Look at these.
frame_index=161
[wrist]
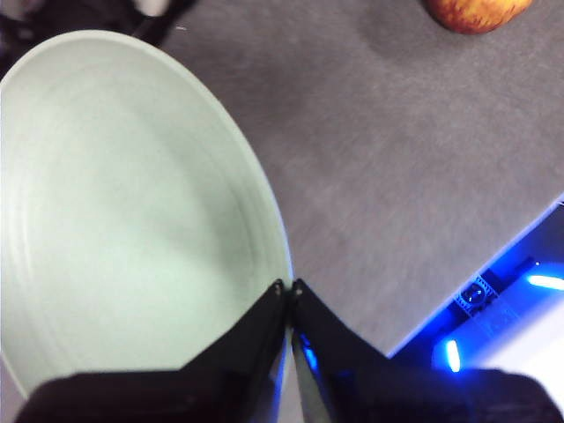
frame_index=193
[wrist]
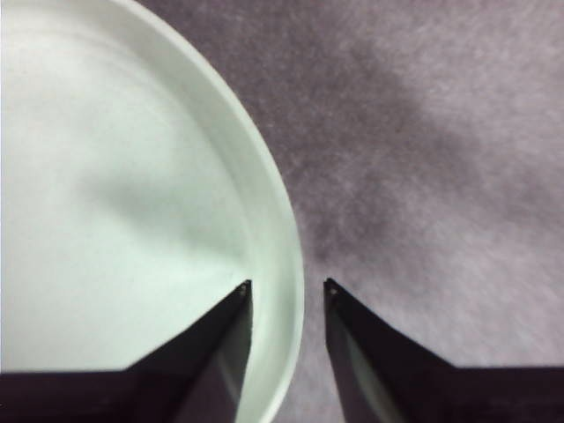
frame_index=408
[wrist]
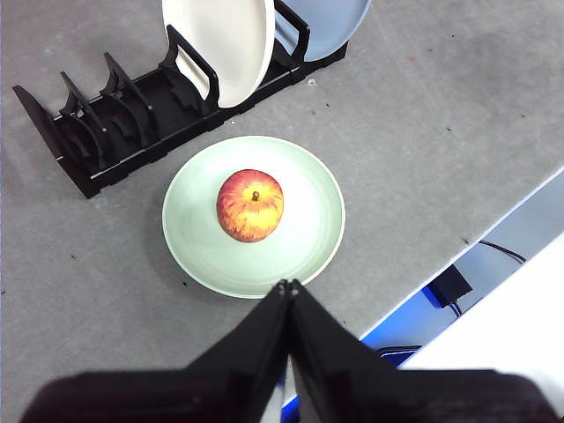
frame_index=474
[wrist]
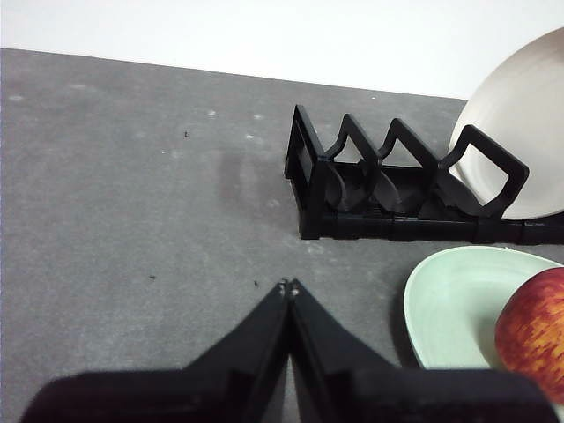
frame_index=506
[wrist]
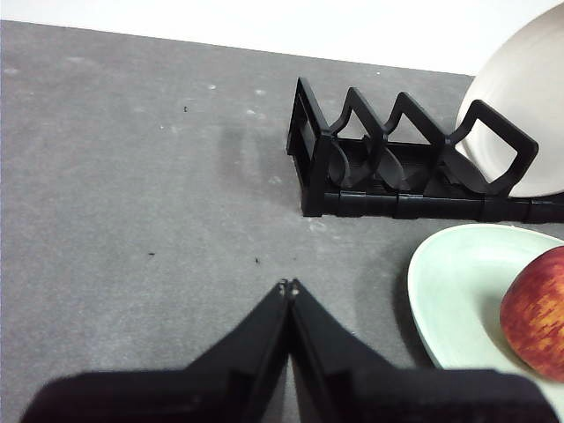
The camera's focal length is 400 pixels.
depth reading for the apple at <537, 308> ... 22.1cm
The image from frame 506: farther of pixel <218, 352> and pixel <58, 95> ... pixel <58, 95>
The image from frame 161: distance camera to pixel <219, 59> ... 33.8cm
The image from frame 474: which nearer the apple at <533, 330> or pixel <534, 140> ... the apple at <533, 330>
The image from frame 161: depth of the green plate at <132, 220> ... 18.2cm
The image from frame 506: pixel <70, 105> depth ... 42.8cm
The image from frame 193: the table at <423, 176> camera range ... 14.4cm
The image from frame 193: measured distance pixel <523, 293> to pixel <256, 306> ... 9.9cm
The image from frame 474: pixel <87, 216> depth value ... 32.5cm
